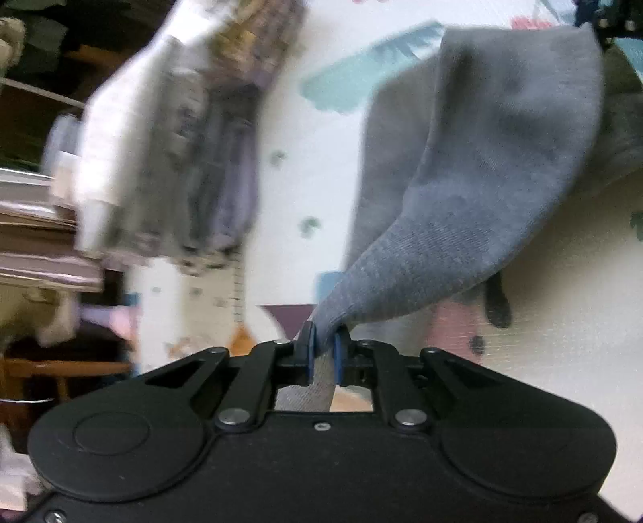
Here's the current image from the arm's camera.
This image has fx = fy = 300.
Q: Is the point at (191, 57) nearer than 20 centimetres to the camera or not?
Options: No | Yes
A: No
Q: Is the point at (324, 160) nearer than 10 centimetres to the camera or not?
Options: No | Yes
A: No
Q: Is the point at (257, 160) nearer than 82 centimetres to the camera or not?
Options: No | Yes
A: Yes
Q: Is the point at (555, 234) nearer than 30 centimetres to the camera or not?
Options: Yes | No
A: Yes
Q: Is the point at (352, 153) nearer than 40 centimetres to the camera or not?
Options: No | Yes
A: Yes
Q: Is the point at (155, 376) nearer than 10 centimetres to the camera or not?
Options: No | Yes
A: Yes
